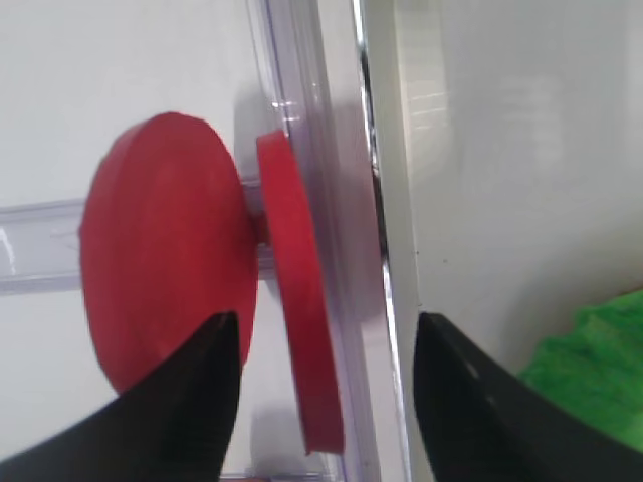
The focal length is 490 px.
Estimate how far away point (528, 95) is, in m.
0.151
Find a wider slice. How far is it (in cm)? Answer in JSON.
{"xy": [166, 271], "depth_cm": 11.3}
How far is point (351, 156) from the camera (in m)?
0.164
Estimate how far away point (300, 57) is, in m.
0.158
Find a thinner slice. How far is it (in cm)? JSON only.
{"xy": [296, 301], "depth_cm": 9.7}
